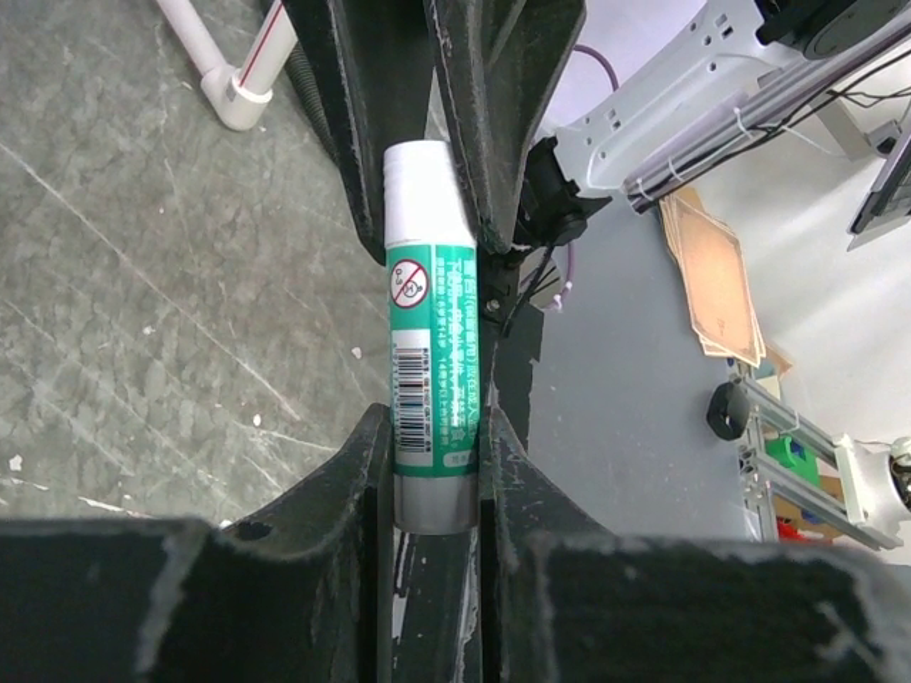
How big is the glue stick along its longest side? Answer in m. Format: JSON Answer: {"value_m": 0.08}
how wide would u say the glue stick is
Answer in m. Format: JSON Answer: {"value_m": 0.02}
